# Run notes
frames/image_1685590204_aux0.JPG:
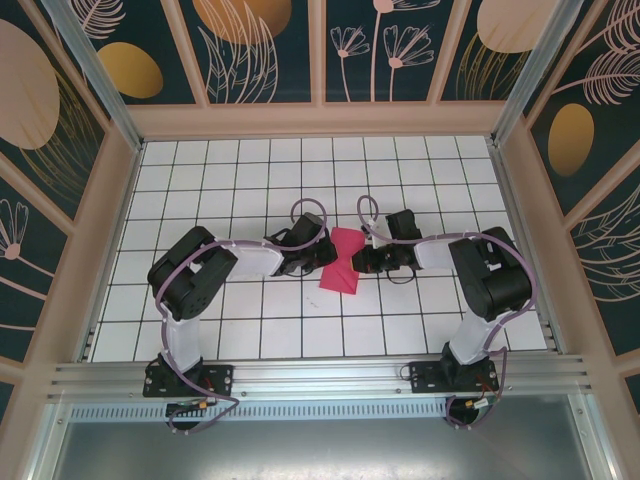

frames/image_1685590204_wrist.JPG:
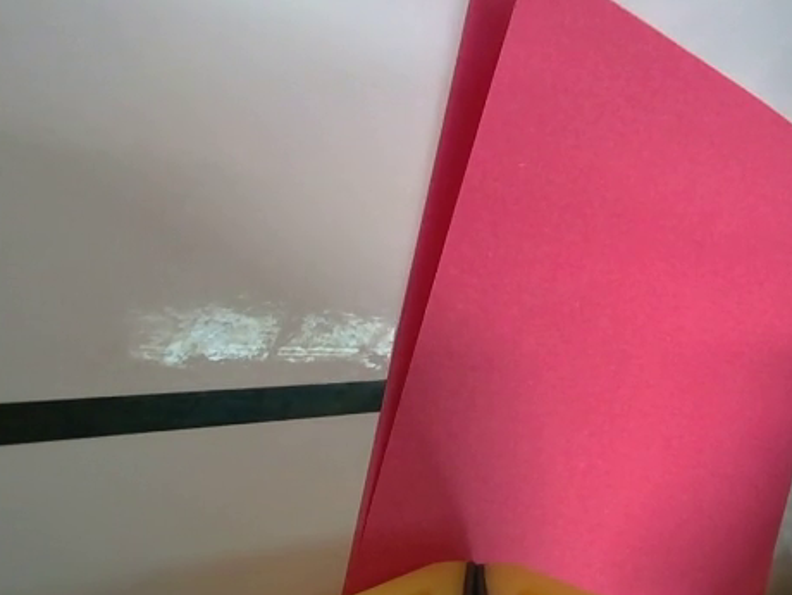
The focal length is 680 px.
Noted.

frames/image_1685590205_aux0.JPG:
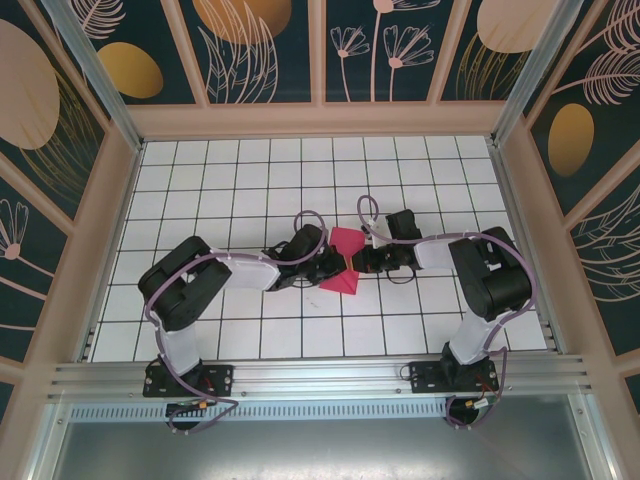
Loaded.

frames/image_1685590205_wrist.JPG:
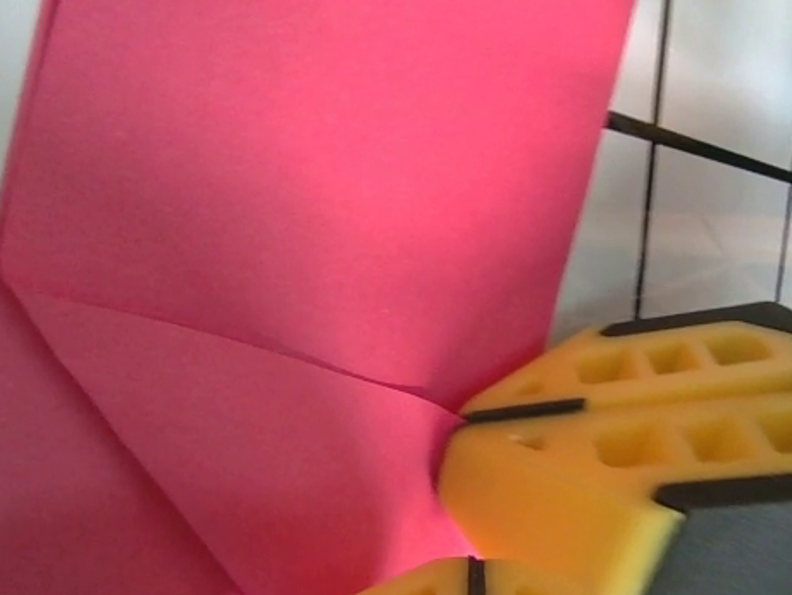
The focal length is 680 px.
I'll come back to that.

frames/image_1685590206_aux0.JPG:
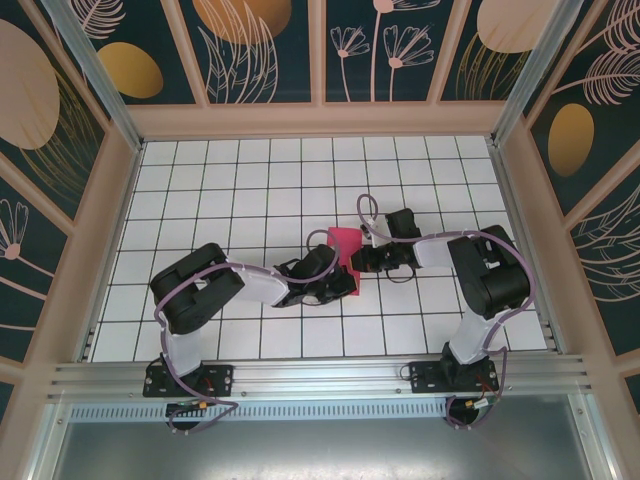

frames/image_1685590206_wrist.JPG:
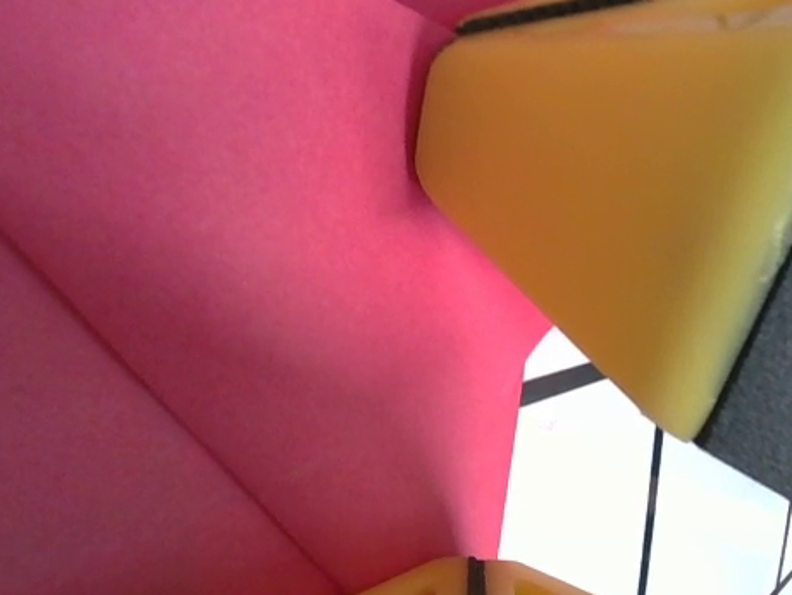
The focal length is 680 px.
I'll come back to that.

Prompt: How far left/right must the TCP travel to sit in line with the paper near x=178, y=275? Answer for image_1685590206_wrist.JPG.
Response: Left 1.1 inches.

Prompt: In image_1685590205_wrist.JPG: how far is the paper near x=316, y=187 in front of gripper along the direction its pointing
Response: Approximately 1.0 inches.

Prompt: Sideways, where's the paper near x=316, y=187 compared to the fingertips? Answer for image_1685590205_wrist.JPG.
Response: Left 0.9 inches.

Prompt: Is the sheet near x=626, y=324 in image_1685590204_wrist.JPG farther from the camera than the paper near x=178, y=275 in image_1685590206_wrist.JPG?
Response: Yes.

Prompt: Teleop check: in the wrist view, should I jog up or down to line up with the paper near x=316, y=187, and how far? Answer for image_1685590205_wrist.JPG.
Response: Up 2.0 inches.

